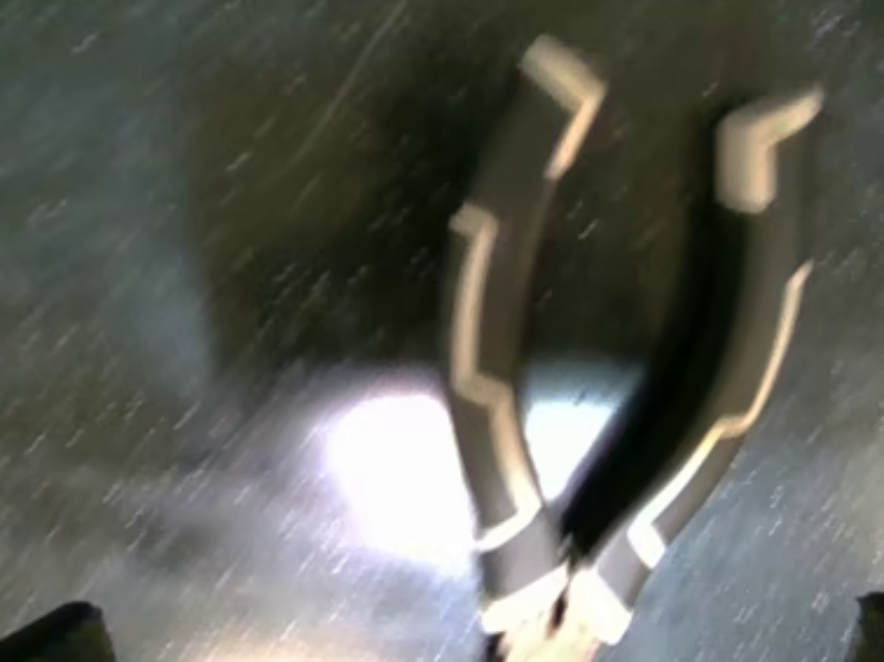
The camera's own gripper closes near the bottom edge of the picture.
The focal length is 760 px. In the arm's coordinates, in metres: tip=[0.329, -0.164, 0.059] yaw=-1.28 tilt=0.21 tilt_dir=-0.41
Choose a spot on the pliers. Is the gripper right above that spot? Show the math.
Pliers: at (539, 567)
Where the gripper would land: (443, 484)
Gap right in the picture ≈ 0.016 m
Gap up in the picture ≈ -0.012 m
Picture right, in the arm's axes = (cos(yaw), sin(yaw)) = (cos(-1.28), sin(-1.28)) = (0.287, -0.958)
Picture up, in the arm's axes = (-sin(yaw), cos(yaw)) = (0.958, 0.287)
Move = gap right * picture right + gap up * picture up = 0.016 * (0.287, -0.958) + (-0.012) * (0.958, 0.287) = (-0.007, -0.019) m
Target = tip + move = (0.329, -0.164) + (-0.007, -0.019) = (0.322, -0.183) m
Distance to move = sqrt((-0.007)^2 + (-0.019)^2) = 0.02025 m
Lined up (within 0.02 m)? 0.02025 >= 0.02, so no
